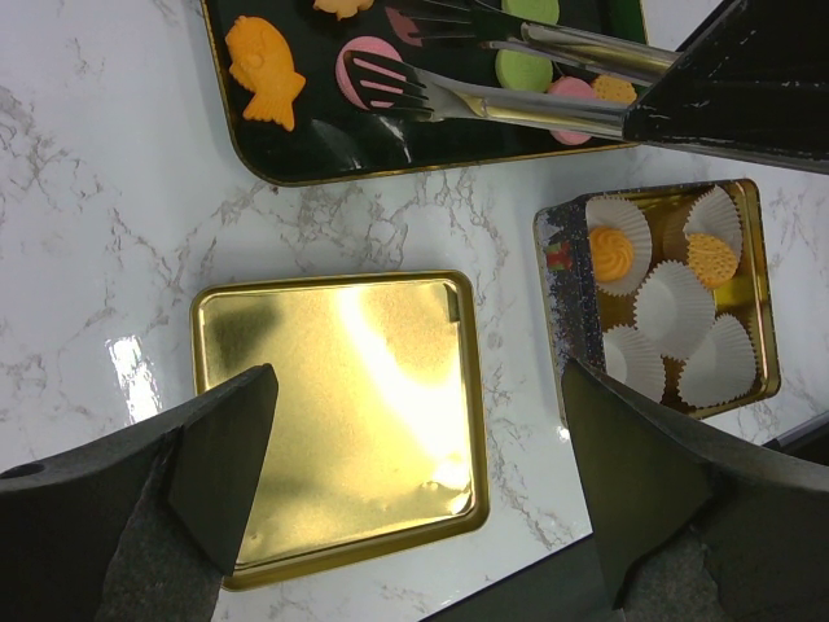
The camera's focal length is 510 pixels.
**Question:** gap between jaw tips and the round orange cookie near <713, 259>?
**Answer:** about 34 cm

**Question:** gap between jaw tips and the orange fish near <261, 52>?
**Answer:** about 23 cm

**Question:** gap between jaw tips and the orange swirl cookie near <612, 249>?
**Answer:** about 27 cm

